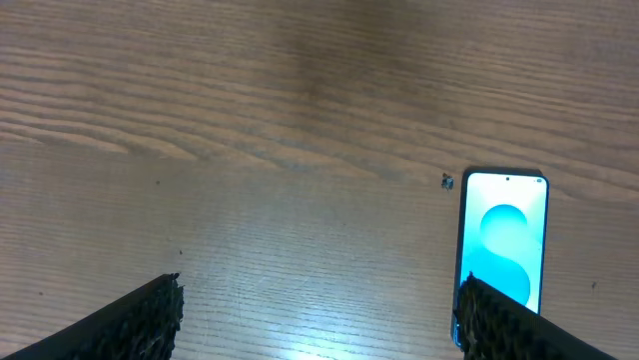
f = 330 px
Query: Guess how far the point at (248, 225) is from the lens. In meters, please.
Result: 0.287
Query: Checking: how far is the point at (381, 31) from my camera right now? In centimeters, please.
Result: 28.9
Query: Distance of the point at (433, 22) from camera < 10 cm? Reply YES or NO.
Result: NO
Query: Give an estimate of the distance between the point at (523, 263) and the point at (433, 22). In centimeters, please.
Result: 22.9
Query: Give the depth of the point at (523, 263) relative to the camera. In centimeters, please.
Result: 28.3
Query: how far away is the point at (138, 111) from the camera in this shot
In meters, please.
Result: 0.283
